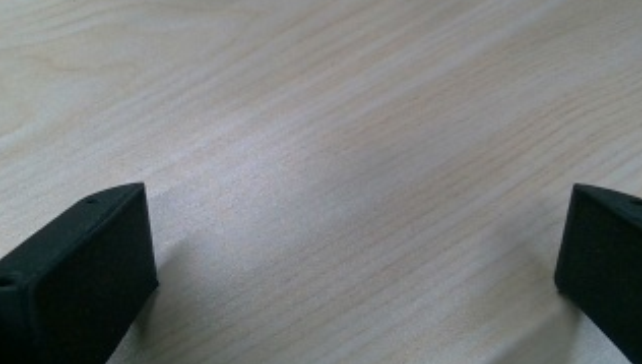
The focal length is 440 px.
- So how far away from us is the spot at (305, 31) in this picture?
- 17.9 cm
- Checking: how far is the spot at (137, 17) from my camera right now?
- 18.2 cm
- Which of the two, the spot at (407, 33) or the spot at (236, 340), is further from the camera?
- the spot at (407, 33)
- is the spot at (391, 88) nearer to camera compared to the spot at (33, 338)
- no
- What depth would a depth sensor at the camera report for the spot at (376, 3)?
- 18.7 cm
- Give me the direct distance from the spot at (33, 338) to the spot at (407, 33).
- 16.1 cm
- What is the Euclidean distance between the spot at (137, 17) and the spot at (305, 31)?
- 7.1 cm
